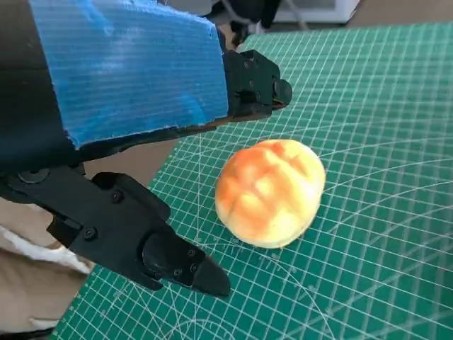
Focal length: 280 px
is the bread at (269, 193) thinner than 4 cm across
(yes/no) no
